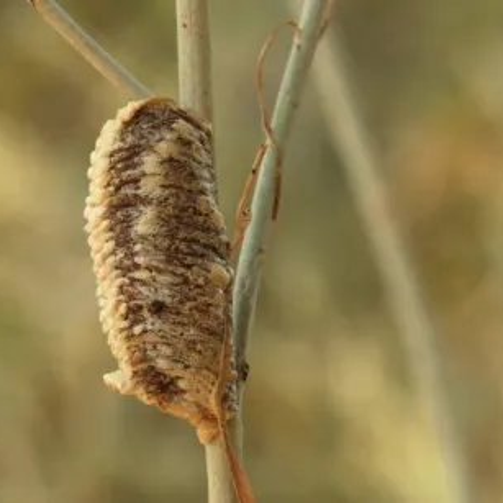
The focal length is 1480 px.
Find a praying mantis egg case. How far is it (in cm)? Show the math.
Location: (161, 261)
Opposite edges: (141, 100), (200, 438)
Size in pixels = √((200 − 141)² + (438 − 100)²) = 343 px
Actual size ≈ 2.9 cm
Depth = focal length × actual size ÷ size in pixels = 1480 × 2.9 ÷ 343 = 12.5 cm
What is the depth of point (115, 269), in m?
0.12
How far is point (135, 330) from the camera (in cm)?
12.5
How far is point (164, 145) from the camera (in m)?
0.12
